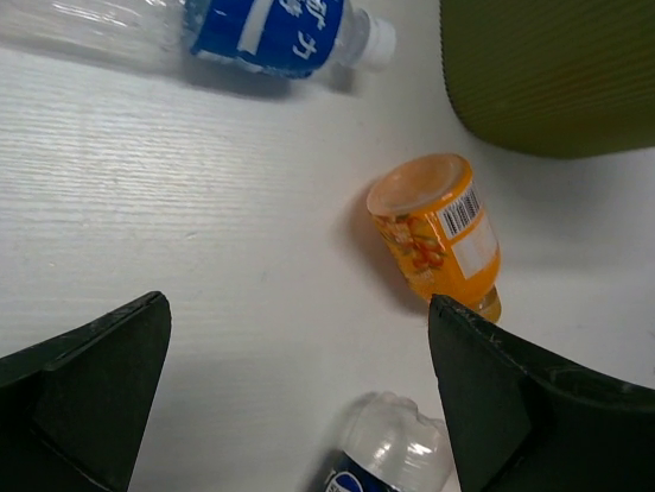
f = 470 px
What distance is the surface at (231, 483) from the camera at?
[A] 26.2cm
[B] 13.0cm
A
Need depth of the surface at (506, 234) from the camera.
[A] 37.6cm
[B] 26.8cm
A
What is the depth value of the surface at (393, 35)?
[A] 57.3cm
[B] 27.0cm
B
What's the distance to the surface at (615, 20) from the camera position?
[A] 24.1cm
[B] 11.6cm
A
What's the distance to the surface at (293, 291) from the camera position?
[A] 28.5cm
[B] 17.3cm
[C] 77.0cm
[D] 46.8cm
A
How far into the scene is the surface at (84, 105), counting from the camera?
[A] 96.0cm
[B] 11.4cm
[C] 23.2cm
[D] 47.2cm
C
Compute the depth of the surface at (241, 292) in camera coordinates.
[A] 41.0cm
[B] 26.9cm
B
